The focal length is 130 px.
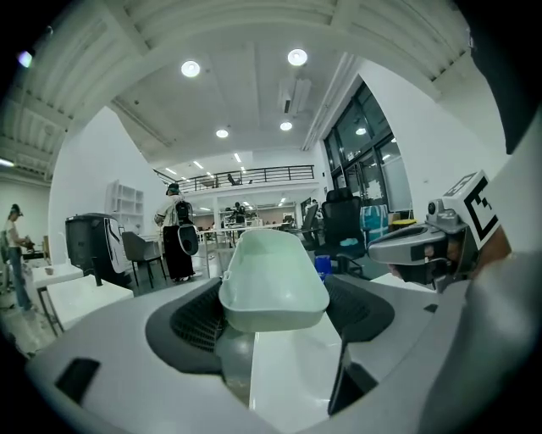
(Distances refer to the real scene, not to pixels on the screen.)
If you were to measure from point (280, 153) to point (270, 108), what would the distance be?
7.135 feet

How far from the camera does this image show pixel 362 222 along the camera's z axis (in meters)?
2.05

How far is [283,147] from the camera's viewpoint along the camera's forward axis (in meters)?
5.90

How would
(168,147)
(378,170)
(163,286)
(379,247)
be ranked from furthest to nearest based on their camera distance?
(168,147), (378,170), (163,286), (379,247)

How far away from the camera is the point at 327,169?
5.03 metres

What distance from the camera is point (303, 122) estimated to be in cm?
483.1

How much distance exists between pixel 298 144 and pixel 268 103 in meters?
2.67

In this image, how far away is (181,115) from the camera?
3.44 meters

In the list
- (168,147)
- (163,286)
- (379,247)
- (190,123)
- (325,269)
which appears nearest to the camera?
(379,247)

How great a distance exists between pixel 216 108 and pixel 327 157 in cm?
484.6

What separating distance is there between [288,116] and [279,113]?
0.41 metres

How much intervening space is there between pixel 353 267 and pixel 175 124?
6.82 metres

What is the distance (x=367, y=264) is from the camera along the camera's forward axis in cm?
152.4

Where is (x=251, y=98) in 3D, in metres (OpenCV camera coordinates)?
(-0.692, -4.132, 3.540)

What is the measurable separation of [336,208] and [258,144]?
5.62 metres

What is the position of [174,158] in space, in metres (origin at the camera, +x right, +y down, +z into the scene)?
(-5.042, -3.035, 5.411)

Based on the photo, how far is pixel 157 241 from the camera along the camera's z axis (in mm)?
2533

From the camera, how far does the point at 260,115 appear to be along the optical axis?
4376 millimetres

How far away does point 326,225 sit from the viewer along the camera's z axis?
1574 mm

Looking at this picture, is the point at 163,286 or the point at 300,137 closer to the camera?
the point at 163,286

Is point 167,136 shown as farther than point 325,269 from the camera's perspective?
Yes

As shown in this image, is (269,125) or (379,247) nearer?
(379,247)

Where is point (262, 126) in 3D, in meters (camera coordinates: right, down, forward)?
(-0.420, -3.942, 4.961)
